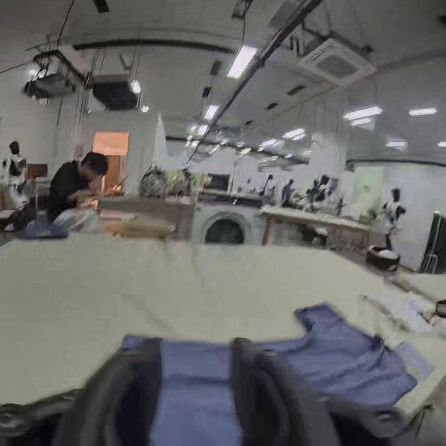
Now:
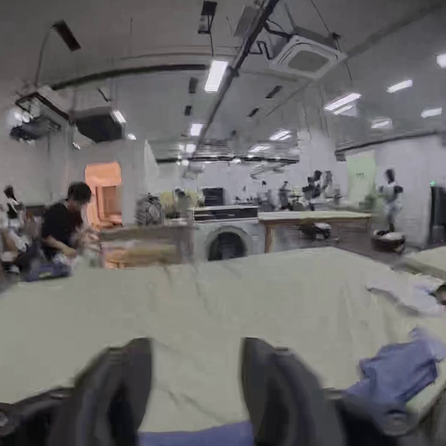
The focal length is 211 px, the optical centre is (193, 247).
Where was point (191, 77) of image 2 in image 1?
[215, 59]
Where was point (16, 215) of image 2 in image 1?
[18, 173]
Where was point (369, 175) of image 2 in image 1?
[374, 191]
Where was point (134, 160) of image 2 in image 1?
[145, 133]
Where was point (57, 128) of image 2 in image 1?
[71, 89]
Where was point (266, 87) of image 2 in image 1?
[289, 83]
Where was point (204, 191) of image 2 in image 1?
[209, 175]
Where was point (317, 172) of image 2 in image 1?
[325, 177]
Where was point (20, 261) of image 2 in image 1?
[17, 219]
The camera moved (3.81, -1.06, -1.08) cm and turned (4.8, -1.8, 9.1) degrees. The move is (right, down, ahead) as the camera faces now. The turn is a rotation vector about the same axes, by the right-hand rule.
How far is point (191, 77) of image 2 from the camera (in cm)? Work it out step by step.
In image 1: (215, 59)
Lens distortion: too large to triangulate
Estimated depth ≈ 564.1 cm
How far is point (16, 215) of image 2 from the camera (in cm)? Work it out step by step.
In image 1: (18, 173)
Lens distortion: too large to triangulate
Estimated depth ≈ 285.2 cm
